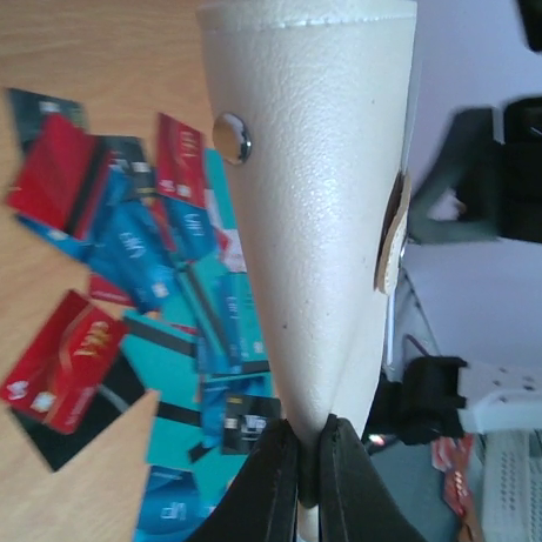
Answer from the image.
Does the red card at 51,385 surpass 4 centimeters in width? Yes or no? Yes.
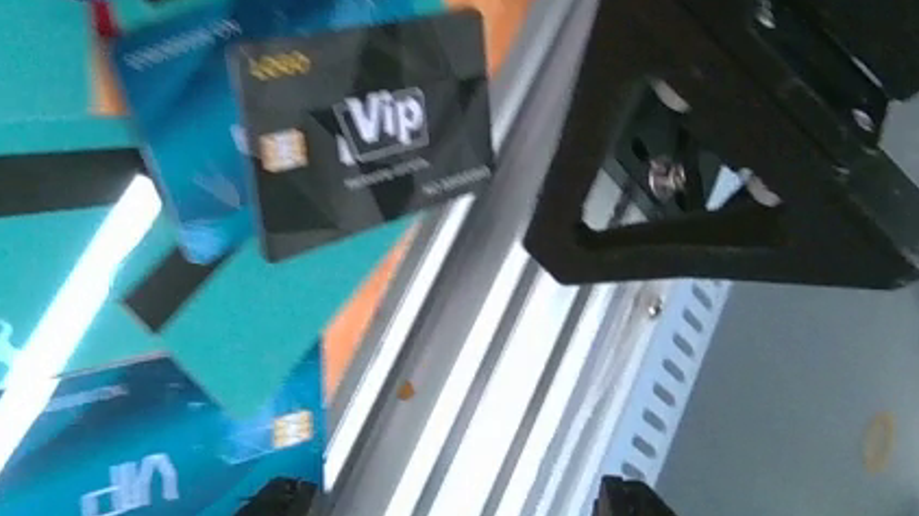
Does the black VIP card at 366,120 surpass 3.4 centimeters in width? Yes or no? Yes.
